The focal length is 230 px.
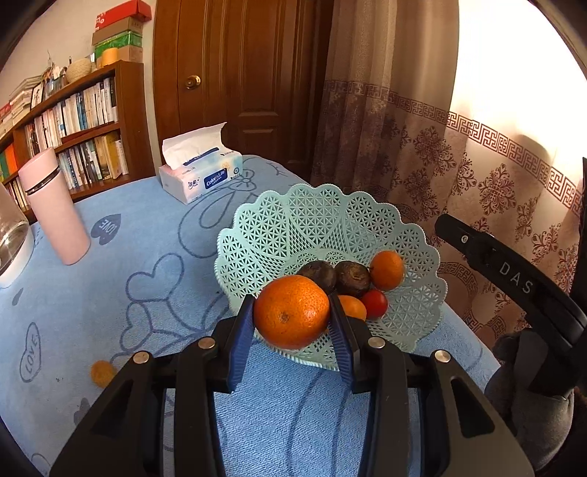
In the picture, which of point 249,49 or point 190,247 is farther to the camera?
point 249,49

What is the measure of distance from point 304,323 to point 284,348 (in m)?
0.018

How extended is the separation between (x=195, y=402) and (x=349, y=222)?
0.257 m

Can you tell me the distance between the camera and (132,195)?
337mm

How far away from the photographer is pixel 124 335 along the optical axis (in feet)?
0.521

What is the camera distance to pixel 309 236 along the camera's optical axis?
0.894 ft

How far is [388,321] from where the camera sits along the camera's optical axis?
18.6 centimetres

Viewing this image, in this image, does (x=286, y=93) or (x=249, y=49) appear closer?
(x=249, y=49)

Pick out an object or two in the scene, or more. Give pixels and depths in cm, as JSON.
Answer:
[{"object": "large orange", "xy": [292, 312], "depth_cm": 9.9}]

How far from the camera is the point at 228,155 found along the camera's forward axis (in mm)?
355

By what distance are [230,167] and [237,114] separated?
2.456 feet

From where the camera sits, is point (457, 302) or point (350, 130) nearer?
point (457, 302)

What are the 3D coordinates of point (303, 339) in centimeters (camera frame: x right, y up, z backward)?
(0.6, -4.6, -9.9)

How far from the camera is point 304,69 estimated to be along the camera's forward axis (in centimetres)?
84.0

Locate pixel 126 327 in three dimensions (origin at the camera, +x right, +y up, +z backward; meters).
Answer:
(-0.162, -0.084, -0.165)

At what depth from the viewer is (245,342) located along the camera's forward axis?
89 millimetres

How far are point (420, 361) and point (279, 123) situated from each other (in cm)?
112.7

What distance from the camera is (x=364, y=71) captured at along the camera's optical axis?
55.9cm
